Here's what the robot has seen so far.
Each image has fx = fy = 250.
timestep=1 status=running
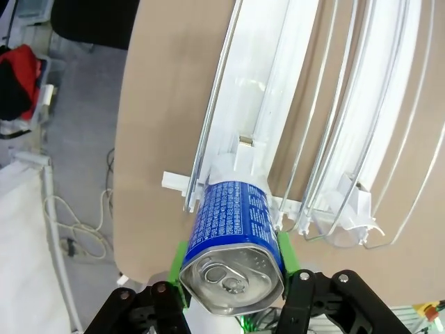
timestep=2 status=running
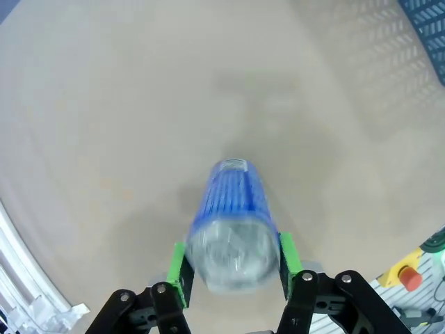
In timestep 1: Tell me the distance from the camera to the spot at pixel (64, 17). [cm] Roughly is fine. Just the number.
59
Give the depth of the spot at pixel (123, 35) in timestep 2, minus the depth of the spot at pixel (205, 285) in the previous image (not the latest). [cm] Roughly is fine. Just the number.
11
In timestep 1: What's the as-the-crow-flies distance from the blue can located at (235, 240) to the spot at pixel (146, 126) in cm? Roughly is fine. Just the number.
17
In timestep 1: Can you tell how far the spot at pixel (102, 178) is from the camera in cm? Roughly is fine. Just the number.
127
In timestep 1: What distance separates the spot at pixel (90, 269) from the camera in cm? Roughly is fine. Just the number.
153
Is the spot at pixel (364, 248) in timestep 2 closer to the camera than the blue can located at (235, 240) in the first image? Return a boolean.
False
